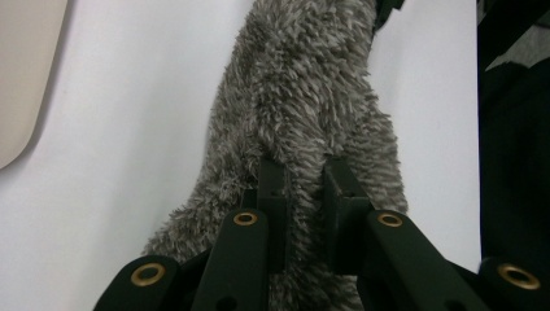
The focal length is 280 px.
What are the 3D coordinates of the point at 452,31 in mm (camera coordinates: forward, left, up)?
(211, -133, 94)

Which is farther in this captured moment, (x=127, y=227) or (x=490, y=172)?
(x=490, y=172)

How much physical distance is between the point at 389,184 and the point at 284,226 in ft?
0.155

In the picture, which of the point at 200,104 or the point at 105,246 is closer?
the point at 105,246

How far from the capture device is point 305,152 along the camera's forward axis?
93mm

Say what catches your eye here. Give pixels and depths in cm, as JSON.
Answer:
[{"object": "grey fluffy cloth", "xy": [305, 109], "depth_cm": 9.5}]

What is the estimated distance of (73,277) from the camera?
15.1cm

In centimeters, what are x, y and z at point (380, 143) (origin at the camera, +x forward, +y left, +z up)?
(10.9, -4.1, 0.5)

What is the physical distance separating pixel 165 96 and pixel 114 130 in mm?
37

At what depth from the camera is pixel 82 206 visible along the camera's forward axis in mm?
162

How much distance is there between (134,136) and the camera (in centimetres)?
17.5

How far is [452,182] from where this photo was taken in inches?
7.11

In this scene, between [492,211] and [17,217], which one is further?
[492,211]

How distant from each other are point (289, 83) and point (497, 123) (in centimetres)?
27.9

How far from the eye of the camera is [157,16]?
198mm

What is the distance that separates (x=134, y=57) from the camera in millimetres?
189

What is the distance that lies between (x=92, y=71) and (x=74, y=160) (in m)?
0.060

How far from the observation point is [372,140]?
0.109 metres
